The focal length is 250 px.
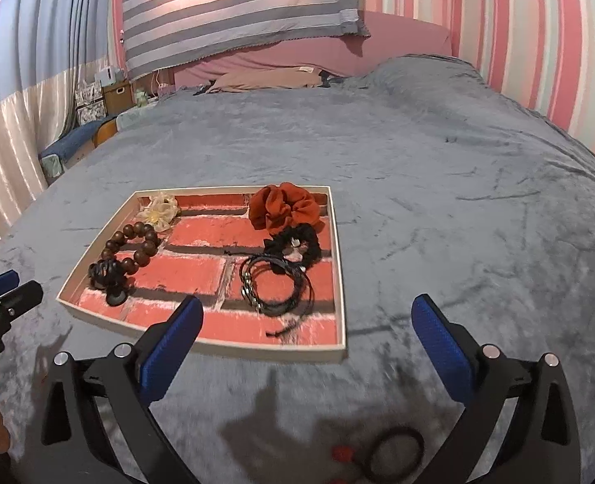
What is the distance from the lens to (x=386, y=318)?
0.24 meters

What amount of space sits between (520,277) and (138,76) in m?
2.26

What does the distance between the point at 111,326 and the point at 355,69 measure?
1762mm

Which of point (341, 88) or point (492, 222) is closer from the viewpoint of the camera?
point (492, 222)

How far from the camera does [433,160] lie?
49.5 cm

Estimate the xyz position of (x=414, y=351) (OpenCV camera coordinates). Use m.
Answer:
(0.108, 0.104, 0.206)

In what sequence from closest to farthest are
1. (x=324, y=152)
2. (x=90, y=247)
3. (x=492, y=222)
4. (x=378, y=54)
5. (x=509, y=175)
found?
(x=90, y=247) < (x=492, y=222) < (x=509, y=175) < (x=324, y=152) < (x=378, y=54)

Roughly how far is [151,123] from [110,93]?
1.25 m

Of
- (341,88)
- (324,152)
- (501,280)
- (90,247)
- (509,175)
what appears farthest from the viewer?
(341,88)

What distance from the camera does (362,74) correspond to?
1.36 metres

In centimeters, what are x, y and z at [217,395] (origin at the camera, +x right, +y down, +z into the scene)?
(-6.8, 13.1, 18.0)

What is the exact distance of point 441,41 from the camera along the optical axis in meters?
1.15

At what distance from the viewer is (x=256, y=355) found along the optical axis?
0.20m

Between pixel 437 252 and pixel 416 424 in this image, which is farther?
pixel 437 252

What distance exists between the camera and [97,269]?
0.760 feet

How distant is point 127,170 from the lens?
51.9 centimetres

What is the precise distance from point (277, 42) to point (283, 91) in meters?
0.58

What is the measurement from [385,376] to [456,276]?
0.16 m

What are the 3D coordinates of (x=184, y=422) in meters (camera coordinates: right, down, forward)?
(-0.094, 0.152, 0.157)

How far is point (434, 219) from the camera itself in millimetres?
347

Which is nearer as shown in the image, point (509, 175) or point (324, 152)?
point (509, 175)

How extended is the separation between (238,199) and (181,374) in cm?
26.4

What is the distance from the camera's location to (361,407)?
0.568ft
